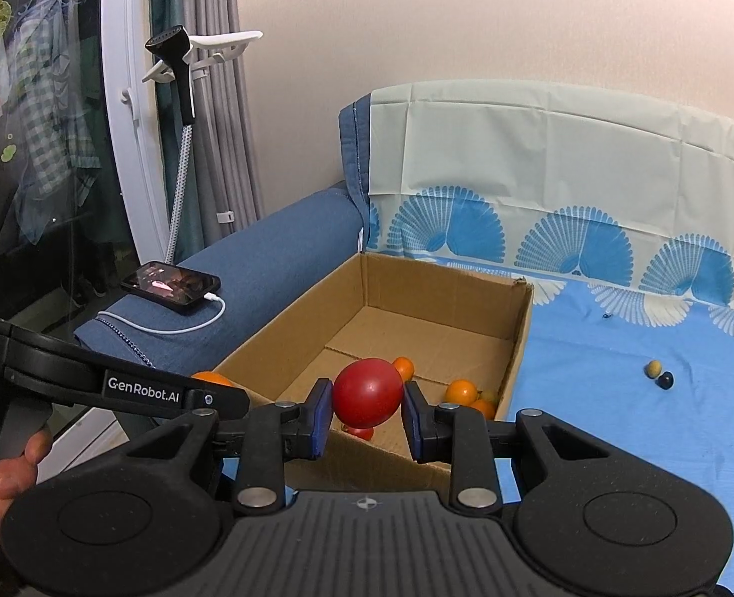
distance camera to the red tomato near (368, 392) ... 5.2 inches.
the stand near (182, 82) depth estimate ... 28.3 inches.
the spot at (334, 43) or the spot at (596, 403) nearer camera ... The spot at (596, 403).
estimated depth of the spot at (105, 236) ... 49.0 inches.
farther target (the spot at (573, 439), the spot at (138, 37)) ... The spot at (138, 37).
